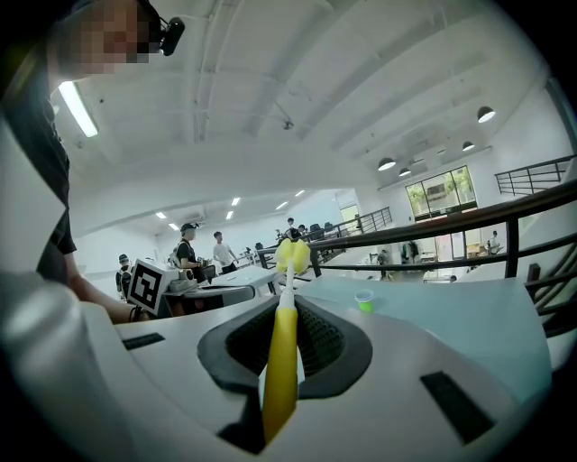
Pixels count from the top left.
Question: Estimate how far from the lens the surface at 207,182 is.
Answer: Approximately 225.1 cm

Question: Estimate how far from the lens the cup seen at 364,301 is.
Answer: Approximately 44.9 cm

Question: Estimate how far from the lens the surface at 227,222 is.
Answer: Approximately 539.3 cm

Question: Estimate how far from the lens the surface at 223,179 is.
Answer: Approximately 240.7 cm

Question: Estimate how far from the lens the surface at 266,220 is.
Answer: Approximately 575.1 cm

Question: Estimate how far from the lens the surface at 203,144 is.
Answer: Approximately 226.0 cm

